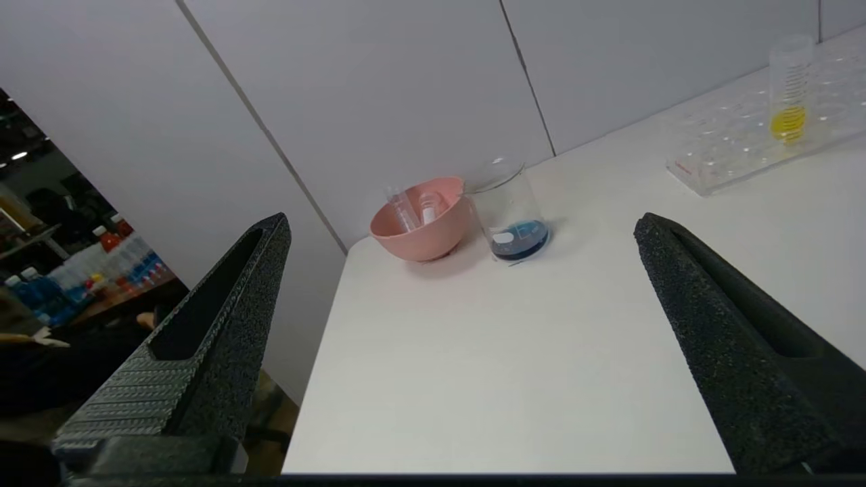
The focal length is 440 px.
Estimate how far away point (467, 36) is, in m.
0.62
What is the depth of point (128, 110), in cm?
69.4
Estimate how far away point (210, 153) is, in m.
0.72
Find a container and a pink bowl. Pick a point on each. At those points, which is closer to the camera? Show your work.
Container: pixel (497, 188), depth ≈ 47.3 cm
Pink bowl: pixel (419, 245), depth ≈ 56.8 cm
Depths: 47.3 < 56.8
Closer to the camera: container
